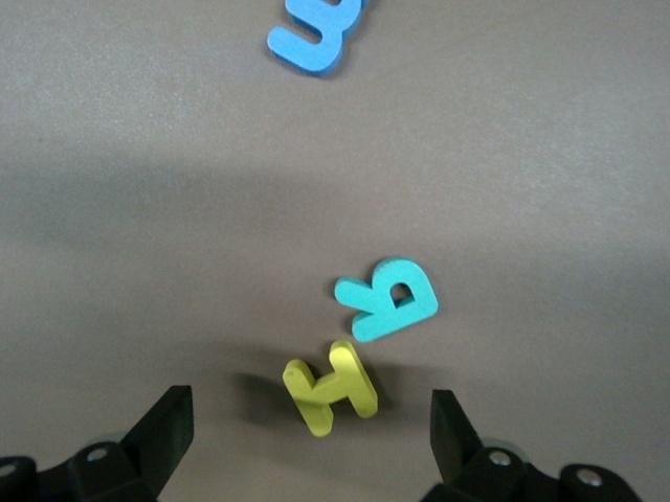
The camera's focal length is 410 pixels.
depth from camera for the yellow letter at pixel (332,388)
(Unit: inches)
It's roughly 6.2 inches from the lens.
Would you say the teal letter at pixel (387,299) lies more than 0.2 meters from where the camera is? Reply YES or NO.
NO
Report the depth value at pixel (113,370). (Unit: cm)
Roughly 16.8 centimeters.
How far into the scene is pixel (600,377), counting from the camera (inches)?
It's roughly 6.3 inches from the lens.
